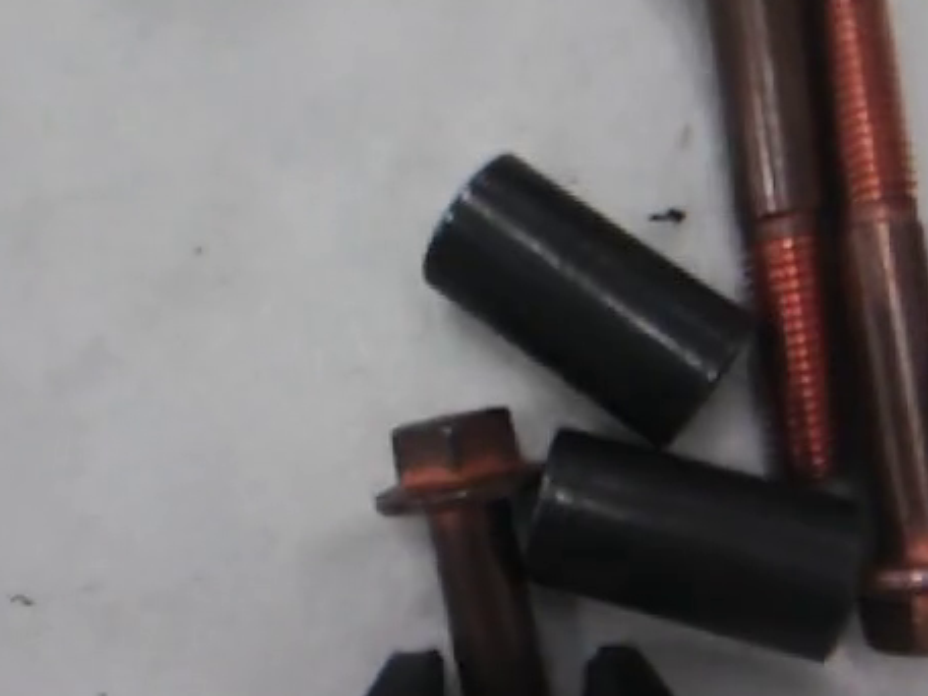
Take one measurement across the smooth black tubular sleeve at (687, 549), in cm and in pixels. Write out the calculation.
Real span ≈ 1.8 cm
Edge pixels: (669, 619), (711, 464)
Span in pixels = sqrt((711 - 669)^2 + (619 - 464)^2) = 161 px
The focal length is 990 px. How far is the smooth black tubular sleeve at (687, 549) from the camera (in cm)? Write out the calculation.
Distance = focal length * real span / span in pixels = 990 * 1.8 / 161 = 11.1 cm
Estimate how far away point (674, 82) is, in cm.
12.0
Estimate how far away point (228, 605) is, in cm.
13.1
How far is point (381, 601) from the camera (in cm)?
12.9
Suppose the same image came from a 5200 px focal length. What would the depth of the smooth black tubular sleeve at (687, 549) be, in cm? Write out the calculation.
Distance = focal length * real span / span in pixels = 5200 * 1.8 / 161 = 58.1 cm
